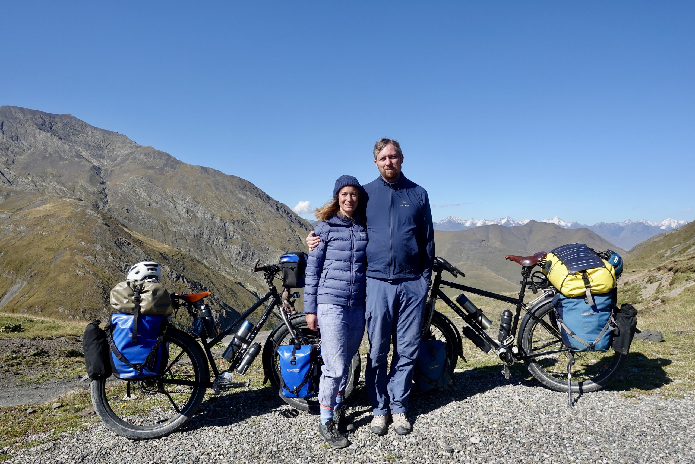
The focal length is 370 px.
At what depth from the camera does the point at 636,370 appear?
625cm

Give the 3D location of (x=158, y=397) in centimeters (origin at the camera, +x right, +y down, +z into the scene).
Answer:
(-273, 239, 531)

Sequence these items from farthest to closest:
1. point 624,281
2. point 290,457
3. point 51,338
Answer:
point 624,281 > point 51,338 > point 290,457

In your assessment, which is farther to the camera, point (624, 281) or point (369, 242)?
point (624, 281)

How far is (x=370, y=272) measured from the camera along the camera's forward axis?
15.6ft

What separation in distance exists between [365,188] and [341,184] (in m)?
0.46

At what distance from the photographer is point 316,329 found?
5.12 metres

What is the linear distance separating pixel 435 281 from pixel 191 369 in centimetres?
378

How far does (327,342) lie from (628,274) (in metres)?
43.0

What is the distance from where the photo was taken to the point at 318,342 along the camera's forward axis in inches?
215

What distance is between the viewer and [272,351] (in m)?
5.57

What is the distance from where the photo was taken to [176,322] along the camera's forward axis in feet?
17.7

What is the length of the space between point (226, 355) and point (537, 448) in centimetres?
412

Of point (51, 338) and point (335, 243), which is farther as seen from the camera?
point (51, 338)

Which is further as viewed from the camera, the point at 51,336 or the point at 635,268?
the point at 635,268

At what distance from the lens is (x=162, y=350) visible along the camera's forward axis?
16.1ft

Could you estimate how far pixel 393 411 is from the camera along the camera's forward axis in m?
4.82

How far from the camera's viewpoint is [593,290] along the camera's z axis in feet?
17.2

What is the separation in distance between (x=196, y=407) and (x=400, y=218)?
3804 millimetres

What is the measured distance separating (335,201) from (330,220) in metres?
0.27

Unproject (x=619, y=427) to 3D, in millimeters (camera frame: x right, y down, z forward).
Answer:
(3290, 2371, 4453)

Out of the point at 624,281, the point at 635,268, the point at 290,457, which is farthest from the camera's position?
the point at 635,268

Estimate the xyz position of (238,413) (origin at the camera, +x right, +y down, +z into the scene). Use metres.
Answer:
(-1.59, 2.64, 5.38)
